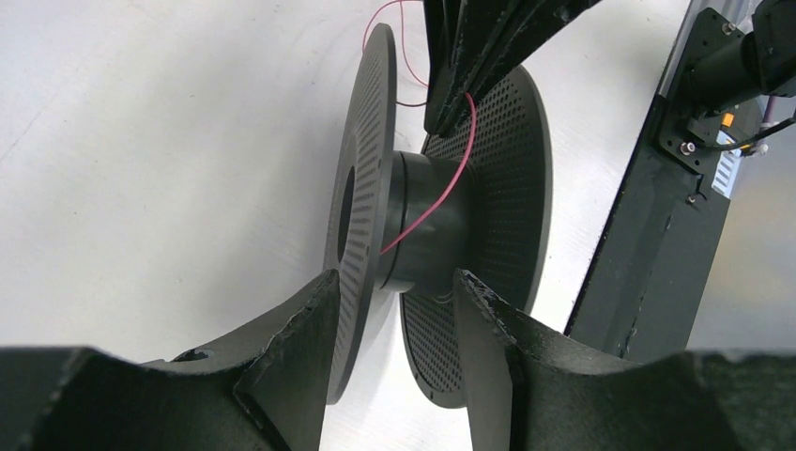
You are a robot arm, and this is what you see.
To avoid the perforated flange at (510,160), the gripper should sidestep left.
Considering only the image's vertical axis, the way the perforated flange at (510,160) lies from the spool at (482,234) is up.
In the image, the sideways direction away from the spool at (482,234) for the gripper is left.
